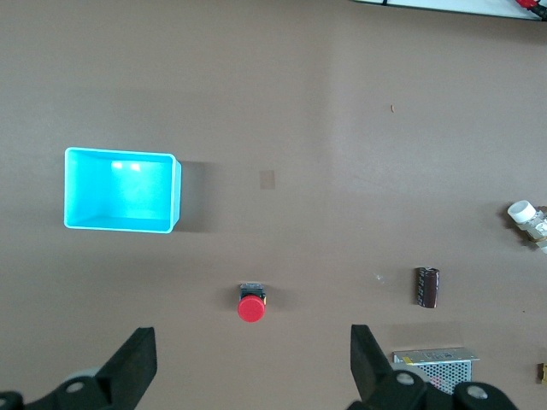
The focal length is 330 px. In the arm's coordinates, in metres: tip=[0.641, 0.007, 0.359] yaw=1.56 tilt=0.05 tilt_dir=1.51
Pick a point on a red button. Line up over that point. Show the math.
Red button: at (251, 307)
Going straight down, the gripper lands at: (257, 227)
Gap right in the picture ≈ -0.012 m
Gap up in the picture ≈ -0.102 m
Picture right, in the arm's axes = (cos(yaw), sin(yaw)) = (cos(1.56), sin(1.56)) = (0.011, 1.000)
Picture up, in the arm's axes = (-sin(yaw), cos(yaw)) = (-1.000, 0.011)
Move = gap right × picture right + gap up × picture up = -0.012 × (0.011, 1.000) + (-0.102) × (-1.000, 0.011) = (0.102, -0.013) m
New position = tip + move = (0.641, 0.007) + (0.102, -0.013) = (0.743, -0.006) m
Length of the move = √(0.102² + (-0.013)²) = 0.103 m
Lined up before the move (within 0.02 m)? 0.103 ≥ 0.02, so no
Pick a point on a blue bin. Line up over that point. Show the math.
Blue bin: at (116, 190)
Going straight down, the gripper lands at: (257, 227)
Gap right in the picture ≈ -0.216 m
Gap up in the picture ≈ 0.066 m
Picture right, in the arm's axes = (cos(yaw), sin(yaw)) = (cos(1.56), sin(1.56)) = (0.011, 1.000)
Picture up, in the arm's axes = (-sin(yaw), cos(yaw)) = (-1.000, 0.011)
Move = gap right × picture right + gap up × picture up = -0.216 × (0.011, 1.000) + 0.066 × (-1.000, 0.011) = (-0.068, -0.215) m
New position = tip + move = (0.641, 0.007) + (-0.068, -0.215) = (0.573, -0.208) m
Length of the move = √((-0.068)² + (-0.215)²) = 0.225 m
Lined up before the move (within 0.02 m)? 0.225 ≥ 0.02, so no
